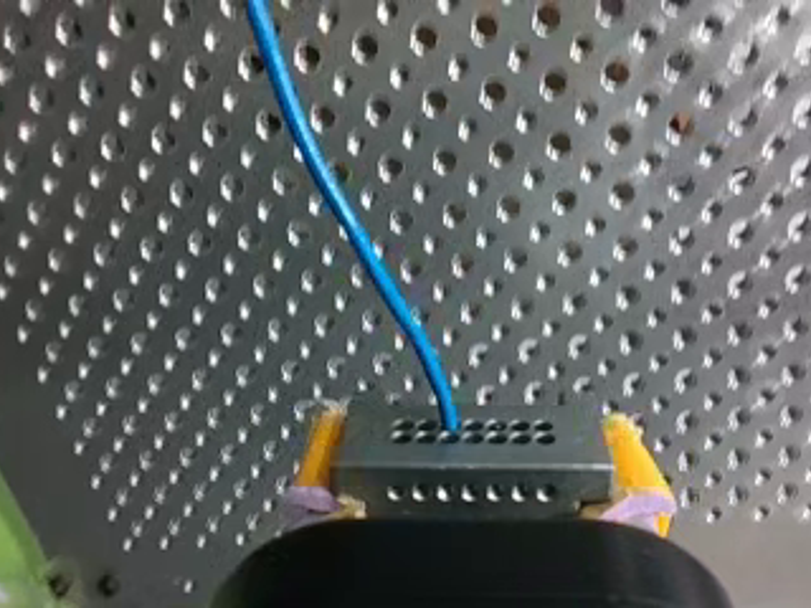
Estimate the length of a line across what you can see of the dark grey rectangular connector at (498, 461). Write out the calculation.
Actual span: about 4.0 cm
Edge pixels: (338, 457), (609, 464)
Span in the image = sqrt((609 - 338)^2 + (464 - 457)^2) = 271 px
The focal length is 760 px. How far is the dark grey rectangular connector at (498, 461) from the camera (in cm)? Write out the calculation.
Distance = focal length * actual span / span in the image = 760 * 4.0 / 271 = 11.2 cm
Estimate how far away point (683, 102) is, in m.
0.253
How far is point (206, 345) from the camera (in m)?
0.318
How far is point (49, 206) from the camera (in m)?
0.294
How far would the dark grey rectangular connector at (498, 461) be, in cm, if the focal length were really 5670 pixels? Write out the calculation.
Distance = focal length * actual span / span in the image = 5670 * 4.0 / 271 = 83.7 cm
